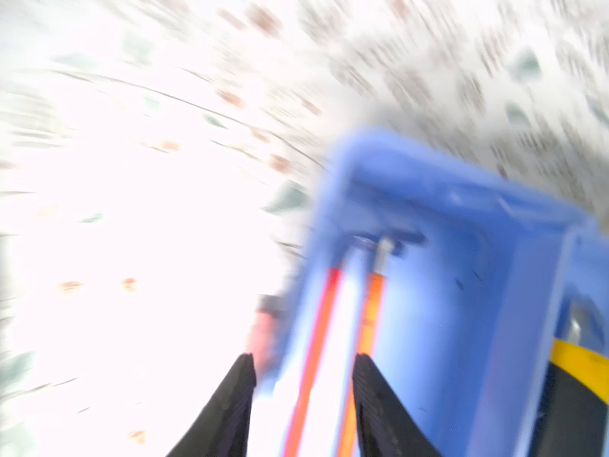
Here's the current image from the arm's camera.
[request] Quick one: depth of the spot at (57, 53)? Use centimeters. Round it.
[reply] 17cm
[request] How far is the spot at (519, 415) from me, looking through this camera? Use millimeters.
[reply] 104mm
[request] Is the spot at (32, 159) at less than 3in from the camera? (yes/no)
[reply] no
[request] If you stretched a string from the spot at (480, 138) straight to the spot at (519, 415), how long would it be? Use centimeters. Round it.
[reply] 18cm
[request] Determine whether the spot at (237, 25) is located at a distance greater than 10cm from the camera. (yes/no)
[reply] yes
